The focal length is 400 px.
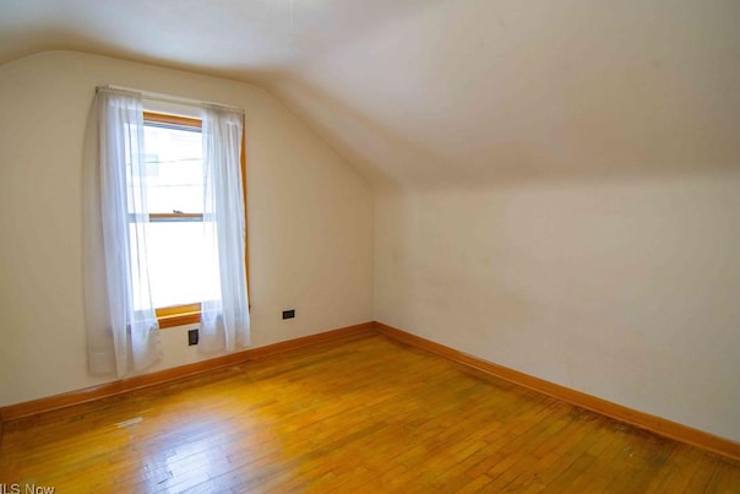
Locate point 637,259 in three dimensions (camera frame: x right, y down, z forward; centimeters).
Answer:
(172, 8, 253)

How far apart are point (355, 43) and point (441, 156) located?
1153mm

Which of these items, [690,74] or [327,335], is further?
[327,335]

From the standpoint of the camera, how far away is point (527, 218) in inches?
122

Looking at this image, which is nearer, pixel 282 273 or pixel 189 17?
pixel 189 17

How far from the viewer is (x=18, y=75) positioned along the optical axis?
2.54 m

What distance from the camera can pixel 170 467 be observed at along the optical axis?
219cm

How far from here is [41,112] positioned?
2626mm

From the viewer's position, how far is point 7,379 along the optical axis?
8.63ft

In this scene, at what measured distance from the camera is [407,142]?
332 centimetres

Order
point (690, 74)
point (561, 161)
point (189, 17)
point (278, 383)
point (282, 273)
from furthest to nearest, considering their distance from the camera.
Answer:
point (282, 273) → point (278, 383) → point (561, 161) → point (189, 17) → point (690, 74)

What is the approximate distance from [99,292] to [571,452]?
3.23 m

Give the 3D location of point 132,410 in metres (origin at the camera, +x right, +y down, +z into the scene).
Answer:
(-1.62, 1.11, 2.79)

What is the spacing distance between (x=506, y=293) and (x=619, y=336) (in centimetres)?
85

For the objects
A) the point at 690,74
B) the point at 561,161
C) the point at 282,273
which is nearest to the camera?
the point at 690,74

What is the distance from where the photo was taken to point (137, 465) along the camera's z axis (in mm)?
2209

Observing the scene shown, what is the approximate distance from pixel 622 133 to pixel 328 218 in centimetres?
266

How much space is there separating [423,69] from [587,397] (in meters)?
2.50

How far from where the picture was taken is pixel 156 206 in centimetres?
314

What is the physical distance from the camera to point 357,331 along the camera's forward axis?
14.6ft

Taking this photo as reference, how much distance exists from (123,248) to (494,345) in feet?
9.66

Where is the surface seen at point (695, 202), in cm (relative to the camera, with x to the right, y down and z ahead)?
(190, -26, 230)
